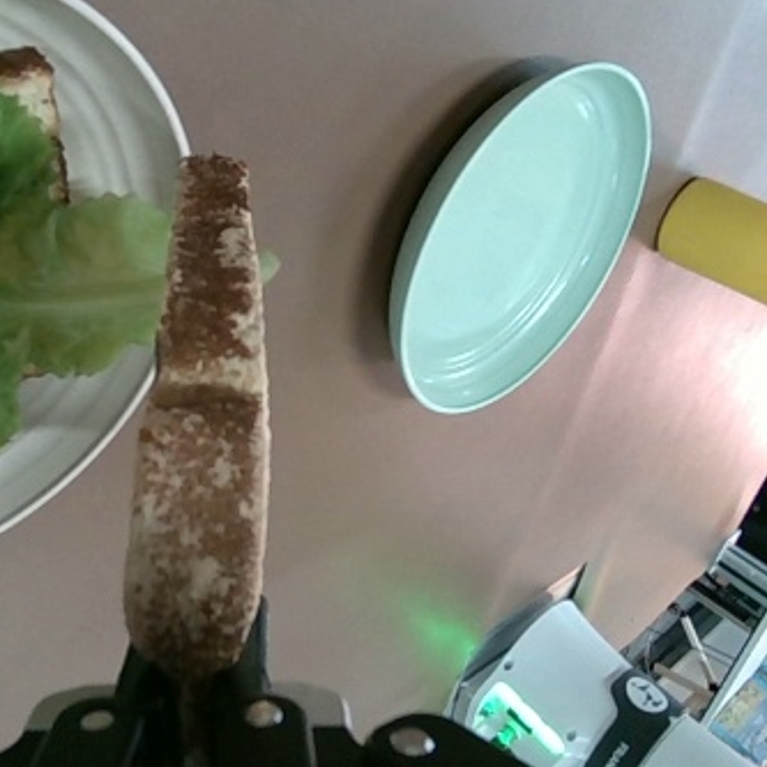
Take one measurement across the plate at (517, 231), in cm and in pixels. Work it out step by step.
Physical size: about 19.1 cm
Opposite edges: (418, 399), (615, 65)
Apparent size = sqrt((615 - 418)^2 + (399 - 65)^2) = 388 px
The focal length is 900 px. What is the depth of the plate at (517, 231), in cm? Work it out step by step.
Distance from the camera = focal length * physical size / apparent size = 900 * 19.1 / 388 = 44.3 cm
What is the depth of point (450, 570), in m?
0.671
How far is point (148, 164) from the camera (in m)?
0.291
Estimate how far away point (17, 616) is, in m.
0.380
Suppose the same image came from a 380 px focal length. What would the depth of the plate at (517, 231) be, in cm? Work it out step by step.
Distance from the camera = focal length * physical size / apparent size = 380 * 19.1 / 388 = 18.7 cm
